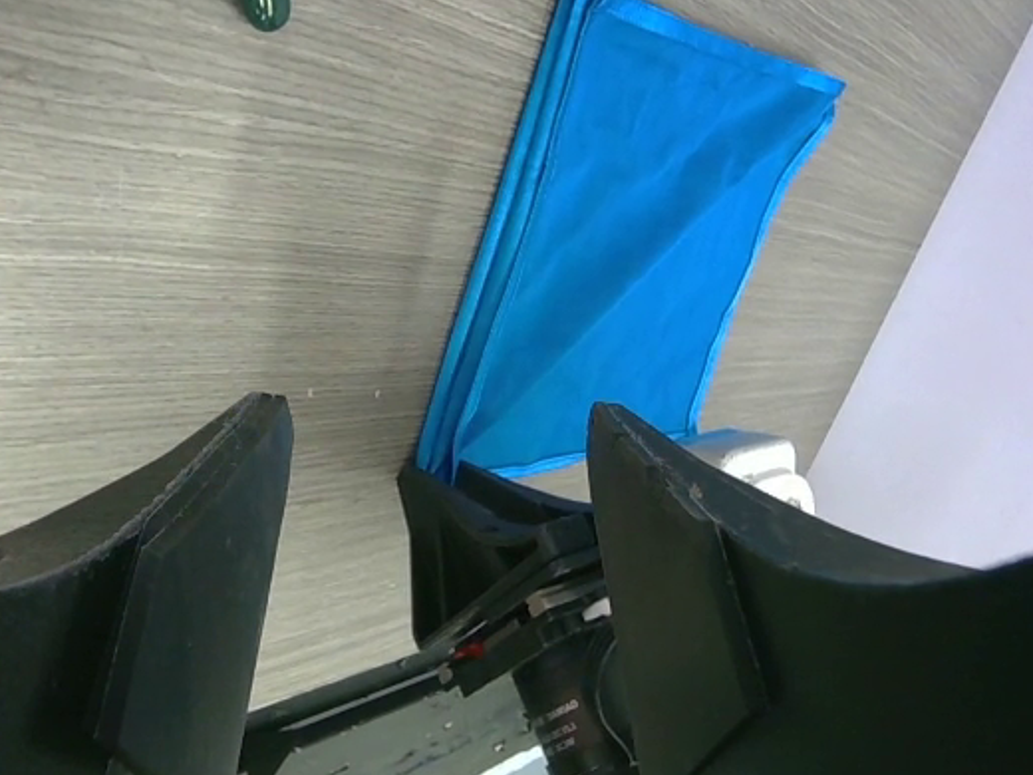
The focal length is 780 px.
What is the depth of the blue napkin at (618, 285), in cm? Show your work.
Real span ≈ 24.4 cm
Endpoints: (559, 466), (704, 30)
Apparent span = √((704 - 559)² + (466 - 30)²) = 459 px
Distance = focal length × real span / apparent span = 780 × 24.4 / 459 = 41.5 cm
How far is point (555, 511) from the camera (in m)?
0.326
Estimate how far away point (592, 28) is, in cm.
31.8
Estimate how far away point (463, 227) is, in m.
0.328
